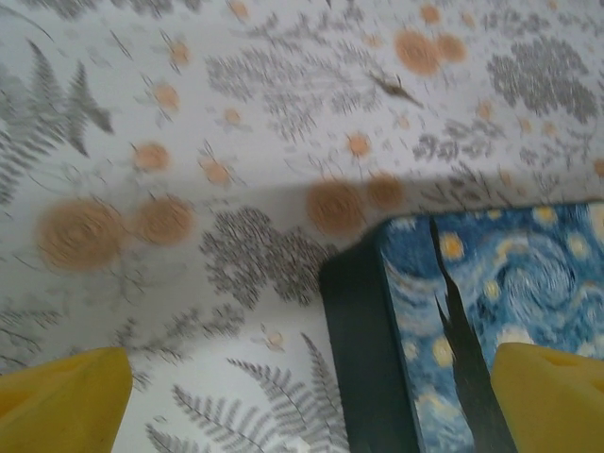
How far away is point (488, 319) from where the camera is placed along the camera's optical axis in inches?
6.43

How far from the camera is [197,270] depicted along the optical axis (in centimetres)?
20.3

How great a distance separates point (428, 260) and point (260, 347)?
10.2 centimetres

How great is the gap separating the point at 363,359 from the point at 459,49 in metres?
0.301

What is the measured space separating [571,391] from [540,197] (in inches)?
11.48

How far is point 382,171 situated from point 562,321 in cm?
14.1

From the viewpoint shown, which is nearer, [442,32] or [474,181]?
[474,181]

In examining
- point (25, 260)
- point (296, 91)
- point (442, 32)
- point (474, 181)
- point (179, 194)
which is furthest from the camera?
point (442, 32)

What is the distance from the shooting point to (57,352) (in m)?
0.171

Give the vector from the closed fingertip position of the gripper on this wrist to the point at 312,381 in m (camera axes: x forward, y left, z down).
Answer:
(0.111, -0.002, 0.052)

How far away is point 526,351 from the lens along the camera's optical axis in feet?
0.270

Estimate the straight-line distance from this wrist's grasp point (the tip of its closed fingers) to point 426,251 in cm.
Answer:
9.0

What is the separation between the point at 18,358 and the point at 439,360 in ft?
0.611

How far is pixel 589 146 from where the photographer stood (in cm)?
35.5

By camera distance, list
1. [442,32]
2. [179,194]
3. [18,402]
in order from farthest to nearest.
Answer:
1. [442,32]
2. [179,194]
3. [18,402]

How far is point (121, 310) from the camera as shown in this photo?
0.185 metres

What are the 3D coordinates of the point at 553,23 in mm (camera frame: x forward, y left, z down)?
(404, -276, -226)

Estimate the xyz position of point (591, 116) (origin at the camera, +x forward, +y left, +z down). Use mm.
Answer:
(373, -293, -113)

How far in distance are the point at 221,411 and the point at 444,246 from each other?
0.137m

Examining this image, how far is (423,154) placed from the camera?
0.282 meters

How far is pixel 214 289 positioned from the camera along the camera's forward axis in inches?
7.98

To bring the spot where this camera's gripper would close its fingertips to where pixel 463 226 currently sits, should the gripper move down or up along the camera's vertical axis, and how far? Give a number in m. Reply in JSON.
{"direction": "up", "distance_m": 0.035}

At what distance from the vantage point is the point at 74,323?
0.579 feet

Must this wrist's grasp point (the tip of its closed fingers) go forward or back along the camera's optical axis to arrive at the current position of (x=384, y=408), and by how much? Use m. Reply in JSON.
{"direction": "forward", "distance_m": 0.066}

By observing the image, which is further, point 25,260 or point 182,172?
point 182,172

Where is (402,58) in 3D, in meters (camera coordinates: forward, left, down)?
(0.307, -0.082, -0.141)
